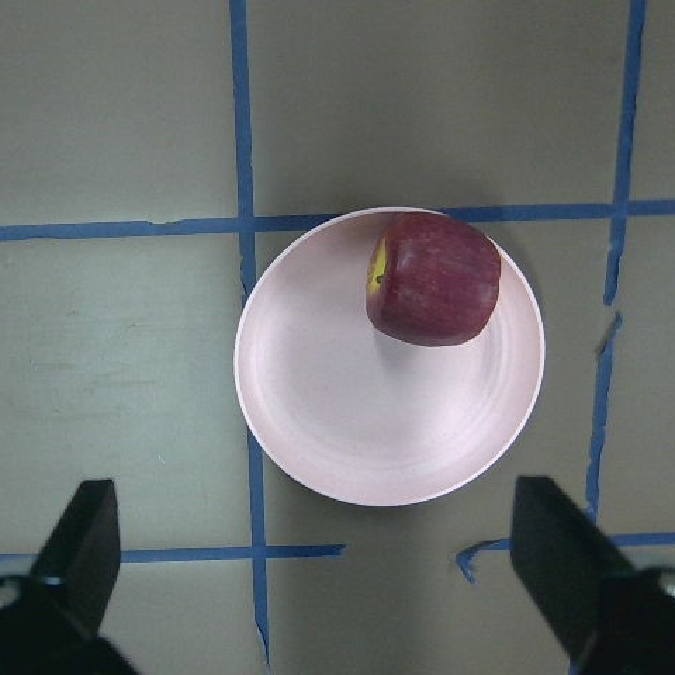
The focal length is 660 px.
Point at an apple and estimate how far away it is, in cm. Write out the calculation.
Location: (433, 273)
Endpoints: (422, 345), (444, 215)
Span in the image = √((444 - 422)² + (345 - 215)²) = 132 px
Physical span ≈ 7.5 cm
Distance from the camera = focal length · physical span / span in the image = 660 · 7.5 / 132 = 37.5 cm
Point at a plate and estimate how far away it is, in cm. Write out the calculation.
Location: (377, 421)
Endpoints: (251, 292), (521, 425)
Span in the image = √((521 - 251)² + (425 - 292)²) = 301 px
Physical span ≈ 19.7 cm
Distance from the camera = focal length · physical span / span in the image = 660 · 19.7 / 301 = 43.2 cm
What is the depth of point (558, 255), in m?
0.43
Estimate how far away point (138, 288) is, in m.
0.44
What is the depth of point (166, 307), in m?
0.44
